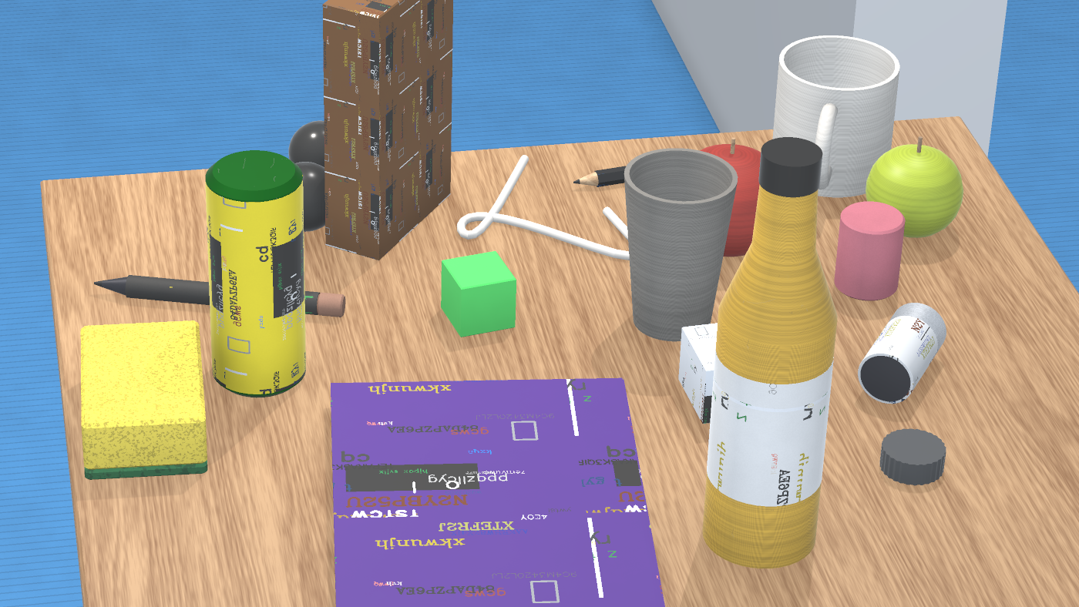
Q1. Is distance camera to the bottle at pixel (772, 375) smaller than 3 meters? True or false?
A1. True.

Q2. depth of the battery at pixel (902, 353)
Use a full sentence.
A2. The battery at pixel (902, 353) is at a depth of 1.62 meters.

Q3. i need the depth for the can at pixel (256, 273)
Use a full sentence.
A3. The camera is separated from the can at pixel (256, 273) by 1.57 meters.

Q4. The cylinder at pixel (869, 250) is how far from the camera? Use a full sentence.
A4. From the look of it, the cylinder at pixel (869, 250) is 1.71 meters from the camera.

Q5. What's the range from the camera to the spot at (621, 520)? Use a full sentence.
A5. The range from the camera to the spot at (621, 520) is 1.51 meters.

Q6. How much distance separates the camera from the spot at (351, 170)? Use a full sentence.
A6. The estimated depth of the spot at (351, 170) from the camera is 1.73 meters.

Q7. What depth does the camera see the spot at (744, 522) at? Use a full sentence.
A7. The range from the camera to the spot at (744, 522) is 1.49 meters.

